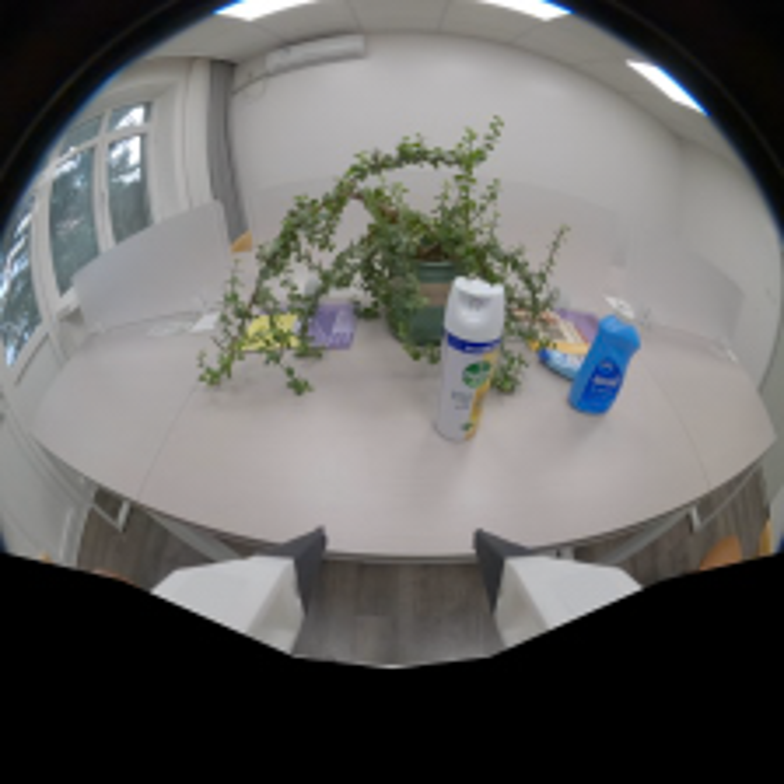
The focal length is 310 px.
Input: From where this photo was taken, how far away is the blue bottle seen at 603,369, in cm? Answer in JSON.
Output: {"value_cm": 37.5}
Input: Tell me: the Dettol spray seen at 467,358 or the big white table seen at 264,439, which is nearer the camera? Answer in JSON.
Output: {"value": "Dettol spray"}
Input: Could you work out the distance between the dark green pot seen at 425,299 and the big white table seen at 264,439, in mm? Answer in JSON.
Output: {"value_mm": 302}
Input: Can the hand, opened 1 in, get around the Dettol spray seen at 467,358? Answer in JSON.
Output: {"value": false}
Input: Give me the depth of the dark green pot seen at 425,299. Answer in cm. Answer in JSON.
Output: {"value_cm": 39.8}
